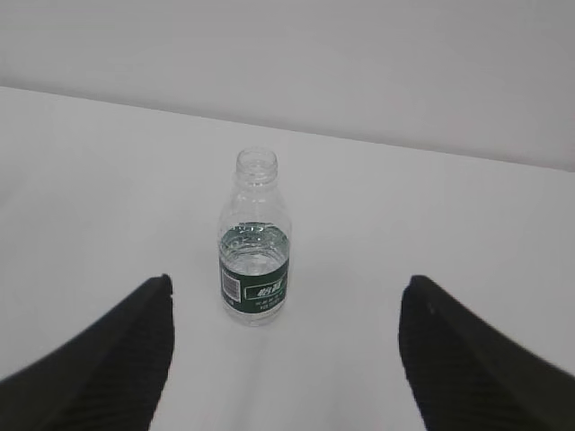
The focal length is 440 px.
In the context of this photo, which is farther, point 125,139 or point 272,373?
point 125,139

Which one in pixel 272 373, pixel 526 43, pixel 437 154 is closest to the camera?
pixel 272 373

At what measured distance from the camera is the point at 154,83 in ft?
2.143

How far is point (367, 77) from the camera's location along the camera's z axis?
58.5 centimetres

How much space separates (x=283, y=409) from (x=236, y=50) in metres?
0.444

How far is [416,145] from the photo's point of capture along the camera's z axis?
2.116ft

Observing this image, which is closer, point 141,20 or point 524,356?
point 524,356

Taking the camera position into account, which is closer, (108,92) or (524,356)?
(524,356)

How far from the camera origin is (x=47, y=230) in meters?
0.471

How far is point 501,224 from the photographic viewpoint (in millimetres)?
520

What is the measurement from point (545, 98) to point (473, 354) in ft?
1.913

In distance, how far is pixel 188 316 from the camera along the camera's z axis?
1.331 feet

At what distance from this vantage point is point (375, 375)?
1.229 ft

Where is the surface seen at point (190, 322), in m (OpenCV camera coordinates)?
(-0.090, 0.112, 0.401)

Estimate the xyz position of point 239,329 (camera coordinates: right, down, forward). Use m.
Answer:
(-0.045, 0.118, 0.399)

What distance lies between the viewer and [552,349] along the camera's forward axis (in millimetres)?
403

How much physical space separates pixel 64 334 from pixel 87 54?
0.425 meters

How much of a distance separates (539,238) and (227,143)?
403 mm

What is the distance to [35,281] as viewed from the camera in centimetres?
42.4

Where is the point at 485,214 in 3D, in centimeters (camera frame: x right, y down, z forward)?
(23.6, 1.8, 53.3)

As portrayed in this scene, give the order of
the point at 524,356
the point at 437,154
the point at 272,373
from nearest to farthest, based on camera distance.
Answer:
the point at 524,356 < the point at 272,373 < the point at 437,154

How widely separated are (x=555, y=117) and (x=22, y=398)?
651 millimetres

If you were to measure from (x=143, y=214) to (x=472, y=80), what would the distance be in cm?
43.4
